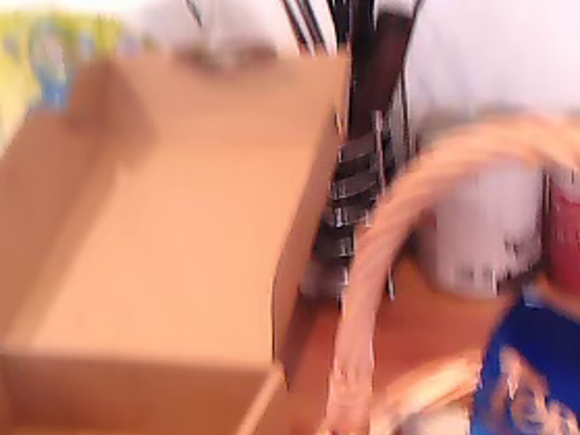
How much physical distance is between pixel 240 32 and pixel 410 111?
0.179 m

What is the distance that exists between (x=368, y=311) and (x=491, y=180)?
339 mm

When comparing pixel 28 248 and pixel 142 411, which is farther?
pixel 28 248

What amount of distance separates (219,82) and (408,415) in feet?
1.177

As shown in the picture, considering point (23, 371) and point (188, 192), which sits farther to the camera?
point (188, 192)

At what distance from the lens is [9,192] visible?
639 mm

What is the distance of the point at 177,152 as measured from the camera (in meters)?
0.695

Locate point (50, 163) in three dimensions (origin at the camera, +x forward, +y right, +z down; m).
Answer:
(0.676, -0.168, -0.037)

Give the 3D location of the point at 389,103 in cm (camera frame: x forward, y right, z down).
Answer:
(72.2, 7.5, -8.5)

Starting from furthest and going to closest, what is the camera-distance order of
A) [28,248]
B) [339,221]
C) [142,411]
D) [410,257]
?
[410,257] → [339,221] → [28,248] → [142,411]

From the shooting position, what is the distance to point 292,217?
0.597 meters

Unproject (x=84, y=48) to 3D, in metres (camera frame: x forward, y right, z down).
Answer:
(0.838, -0.177, -0.143)

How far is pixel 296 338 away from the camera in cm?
69.5

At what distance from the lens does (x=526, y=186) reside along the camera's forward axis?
2.295 ft

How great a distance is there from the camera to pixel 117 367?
0.583 meters

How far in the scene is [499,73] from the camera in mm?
782

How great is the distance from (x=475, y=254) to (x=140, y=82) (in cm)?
28.2

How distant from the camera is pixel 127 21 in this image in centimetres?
80.7

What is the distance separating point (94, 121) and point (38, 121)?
2.15 inches

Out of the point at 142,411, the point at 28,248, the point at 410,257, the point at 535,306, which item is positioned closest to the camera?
the point at 535,306

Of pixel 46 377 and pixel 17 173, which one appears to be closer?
pixel 46 377

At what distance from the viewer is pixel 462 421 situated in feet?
1.373

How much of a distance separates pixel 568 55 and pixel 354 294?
448 millimetres
